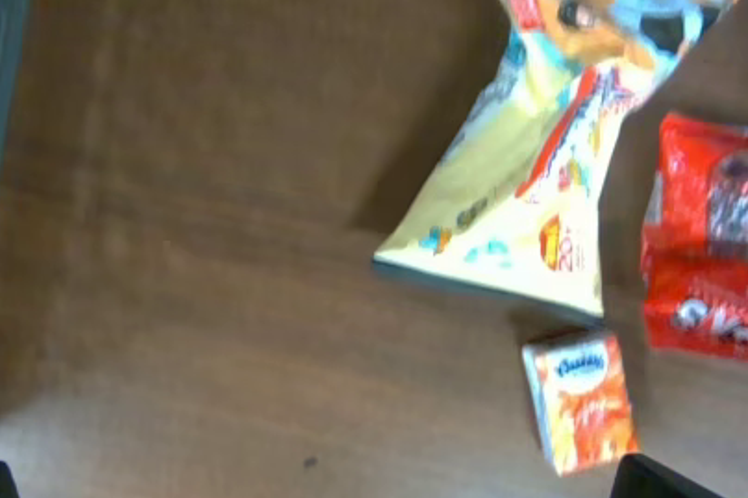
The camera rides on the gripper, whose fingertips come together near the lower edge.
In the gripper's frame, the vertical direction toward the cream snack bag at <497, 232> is down.
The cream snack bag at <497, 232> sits 25 centimeters from the gripper's fingertips.
